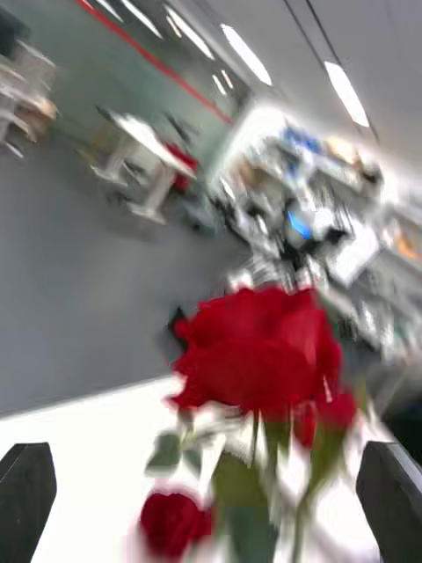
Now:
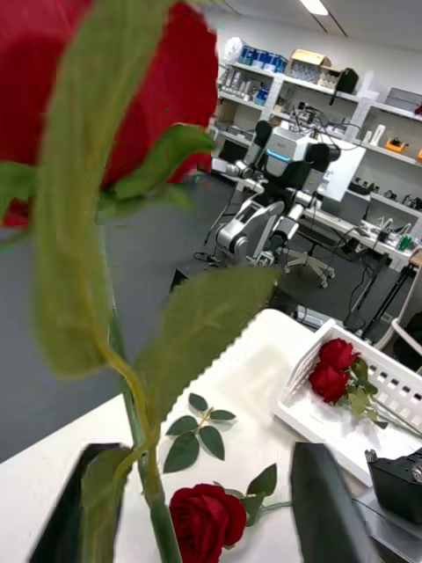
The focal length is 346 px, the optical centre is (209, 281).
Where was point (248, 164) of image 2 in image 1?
[270, 232]
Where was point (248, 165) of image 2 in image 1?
[270, 232]
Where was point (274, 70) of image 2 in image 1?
[310, 157]
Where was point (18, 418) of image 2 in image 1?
out of view
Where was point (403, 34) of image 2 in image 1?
out of view
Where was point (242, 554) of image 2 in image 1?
out of view
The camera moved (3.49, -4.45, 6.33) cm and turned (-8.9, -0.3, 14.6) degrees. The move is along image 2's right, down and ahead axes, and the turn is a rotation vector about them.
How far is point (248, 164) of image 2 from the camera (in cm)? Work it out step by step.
Same point in image 1: (270, 232)
Lens distortion: small
Corrected for the turn = (270, 232) rotated by (8.9, 0.3, -14.6) degrees = (252, 161)
Disparity in x = 252 − 248 = 4 px, too small to triangulate
Estimated depth ≈ 222.2 cm
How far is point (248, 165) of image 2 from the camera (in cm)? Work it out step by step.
Same point in image 1: (270, 232)
Lens distortion: small
Corrected for the turn = (270, 232) rotated by (8.9, 0.3, -14.6) degrees = (252, 161)
Disparity in x = 252 − 248 = 4 px, too small to triangulate
Estimated depth ≈ 221.6 cm
